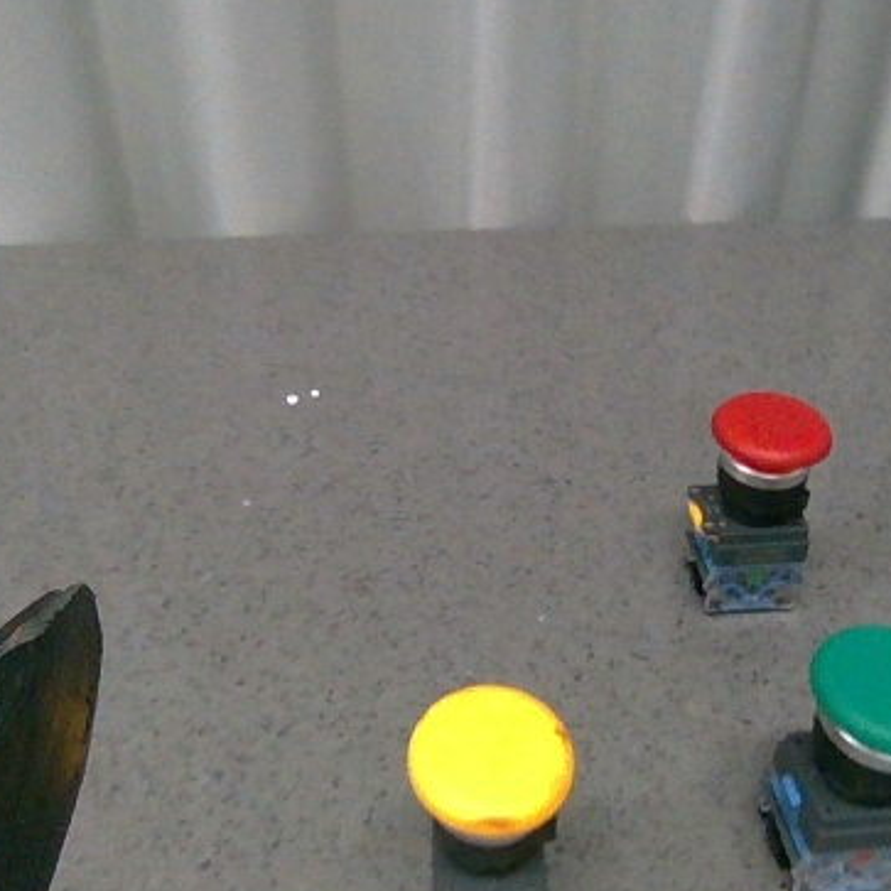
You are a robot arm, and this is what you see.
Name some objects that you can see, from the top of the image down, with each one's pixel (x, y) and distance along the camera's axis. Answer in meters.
1. red push button: [771, 435]; 0.317 m
2. yellow push button: [492, 764]; 0.225 m

